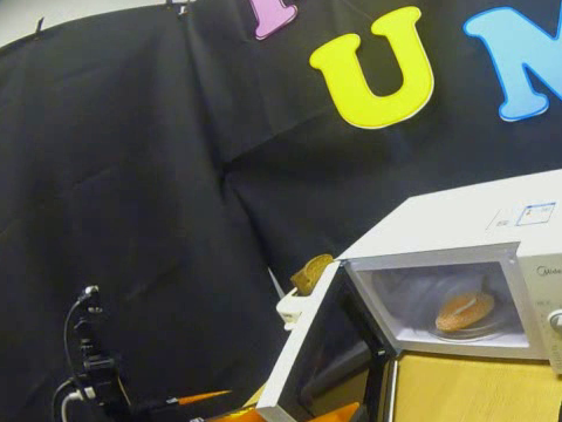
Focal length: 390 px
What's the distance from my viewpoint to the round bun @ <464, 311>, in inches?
22.2

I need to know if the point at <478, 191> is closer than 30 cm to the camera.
No.

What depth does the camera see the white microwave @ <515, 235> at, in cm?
37.4

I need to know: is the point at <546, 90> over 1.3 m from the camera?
No.

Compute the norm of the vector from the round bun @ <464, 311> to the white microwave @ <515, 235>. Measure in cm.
25.6

